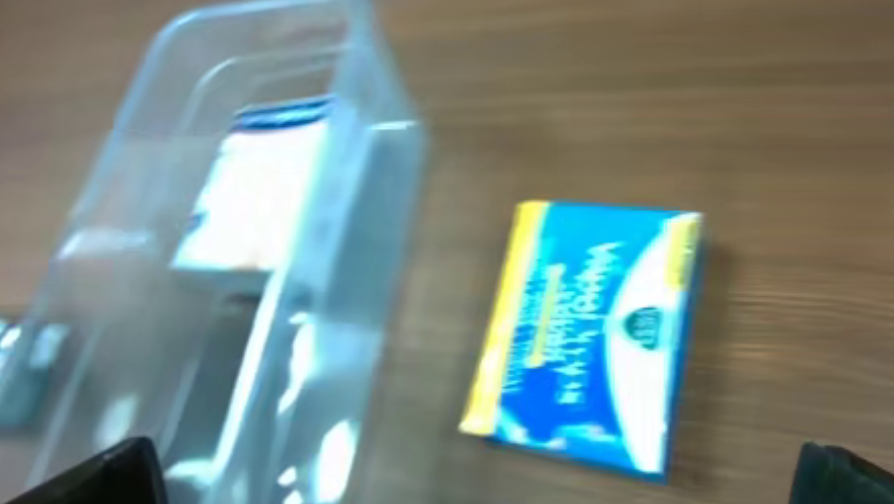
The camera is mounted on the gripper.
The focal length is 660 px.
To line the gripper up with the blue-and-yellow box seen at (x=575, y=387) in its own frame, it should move 3.2 centimeters right and 9.7 centimeters down.
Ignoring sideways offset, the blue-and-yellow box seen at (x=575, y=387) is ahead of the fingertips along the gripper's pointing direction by 14.5 centimeters.
